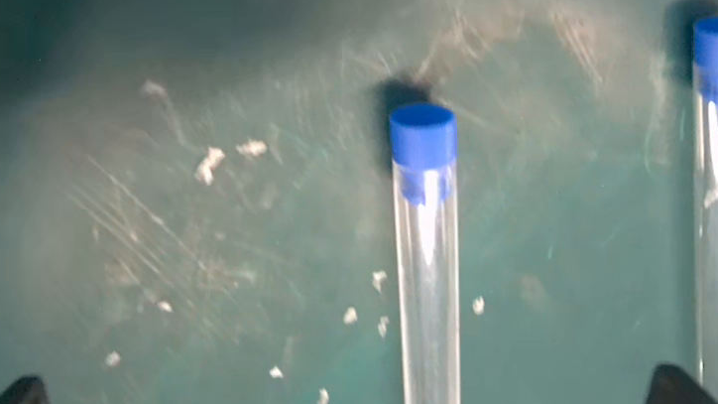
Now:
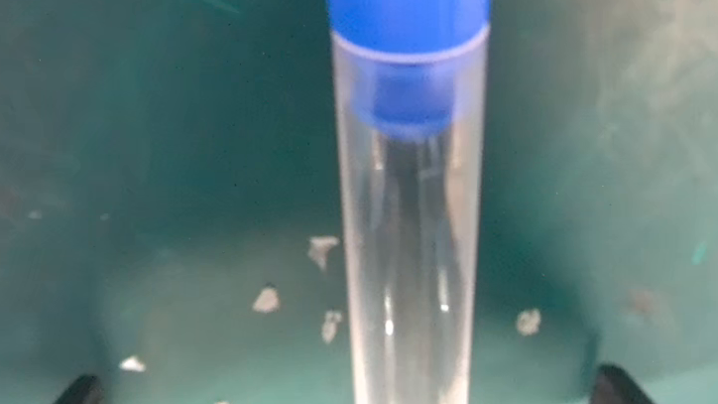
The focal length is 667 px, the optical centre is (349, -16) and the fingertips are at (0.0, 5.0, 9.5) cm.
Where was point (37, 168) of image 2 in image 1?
[241, 256]
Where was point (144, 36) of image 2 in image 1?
[303, 179]
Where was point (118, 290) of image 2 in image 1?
[274, 324]
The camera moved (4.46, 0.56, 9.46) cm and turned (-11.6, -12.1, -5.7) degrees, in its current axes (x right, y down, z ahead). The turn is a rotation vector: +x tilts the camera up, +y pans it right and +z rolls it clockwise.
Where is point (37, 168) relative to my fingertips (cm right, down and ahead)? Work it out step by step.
Match in image 1: (241, 256)
Lens distortion: small
With the camera's turn undone = (241, 256) rotated by (11.6, 12.1, 5.7) degrees = (367, 101)
Parallax in x = 367 − 37 = 330 px
Pixels from centre = 367 − 349 = 18 px
Depth = (focal length × move right − pixels from centre × move ahead) ÷ parallax = (667 × 4.46 − 18 × 9.46) ÷ 330 = (2974.82 − 170.28) ÷ 330 = 2804.54 ÷ 330 = 8.5 cm
Right of the camera = (x − centre x) × depth ÷ focal length = (37 − 349) × 8.5 ÷ 667 = -4.0 cm
Down from the camera = (y − centre y) × depth ÷ focal length = (168 − (-16)) × 8.5 ÷ 667 = 2.3 cm
From the fingertips = (right, down, depth) − fingertips = (-4.0, 2.3, 8.5) − (0.0, 5.0, 9.5) = (-4.0, -2.7, -1.0) cm
Is that point where the fingertips would close? no
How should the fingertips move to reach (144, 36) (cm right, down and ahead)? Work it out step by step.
Match in image 1: (303, 179)
Lens distortion: small
With the camera's turn undone = (303, 179) rotated by (11.6, 12.1, 5.7) degrees = (432, 41)
Parallax in x = 432 − 144 = 288 px
Pixels from centre = 432 − 349 = 83 px
Depth = (focal length × move right − pixels from centre × move ahead) ÷ parallax = (667 × 4.46 − 83 × 9.46) ÷ 288 = (2974.82 − 785.18) ÷ 288 = 2189.64 ÷ 288 = 7.6 cm
Right of the camera = (x − centre x) × depth ÷ focal length = (144 − 349) × 7.6 ÷ 667 = -2.3 cm
Down from the camera = (y − centre y) × depth ÷ focal length = (36 − (-16)) × 7.6 ÷ 667 = 0.6 cm
From the fingertips = (right, down, depth) − fingertips = (-2.3, 0.6, 7.6) − (0.0, 5.0, 9.5) = (-2.3, -4.4, -1.9) cm
Is that point where the fingertips would close? no
